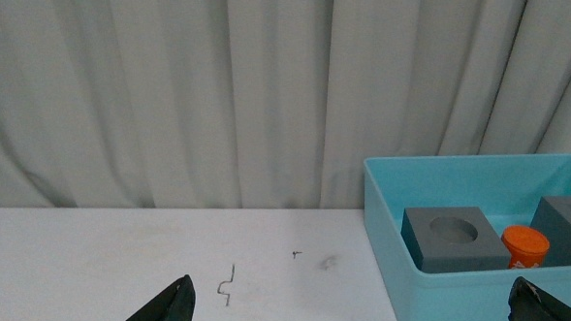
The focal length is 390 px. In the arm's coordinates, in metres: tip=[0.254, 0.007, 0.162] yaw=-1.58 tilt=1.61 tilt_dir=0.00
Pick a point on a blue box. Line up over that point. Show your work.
Blue box: at (459, 305)
Going straight down, the gripper lands: below the image
Offset right in the image ~ 0.137 m
Offset up in the image ~ 0.190 m
Image right, in the arm's axes = (cos(yaw), sin(yaw)) = (cos(-1.58), sin(-1.58)) = (-0.009, -1.000)
Image up, in the arm's axes = (-sin(yaw), cos(yaw)) = (1.000, -0.009)
Move = offset right * image right + offset up * image up = 0.137 * (-0.009, -1.000) + 0.190 * (1.000, -0.009) = (0.189, -0.139) m
Goal = tip + move = (0.254, 0.007) + (0.189, -0.139) = (0.443, -0.132) m
Distance to move = sqrt(0.189**2 + (-0.139)**2) = 0.235 m
Already lined up (within 0.02 m)? 0.235 >= 0.02, so no
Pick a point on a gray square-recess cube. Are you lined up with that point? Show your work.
Gray square-recess cube: at (446, 238)
Going straight down, the gripper lands: below the image
Offset right in the image ~ 0.149 m
Offset up in the image ~ 0.279 m
Image right, in the arm's axes = (cos(yaw), sin(yaw)) = (cos(-1.58), sin(-1.58)) = (-0.009, -1.000)
Image up, in the arm's axes = (-sin(yaw), cos(yaw)) = (1.000, -0.009)
Move = offset right * image right + offset up * image up = 0.149 * (-0.009, -1.000) + 0.279 * (1.000, -0.009) = (0.278, -0.152) m
Goal = tip + move = (0.254, 0.007) + (0.278, -0.152) = (0.532, -0.145) m
Distance to move = sqrt(0.278**2 + (-0.152)**2) = 0.317 m
Lined up (within 0.02 m)? 0.317 >= 0.02, so no
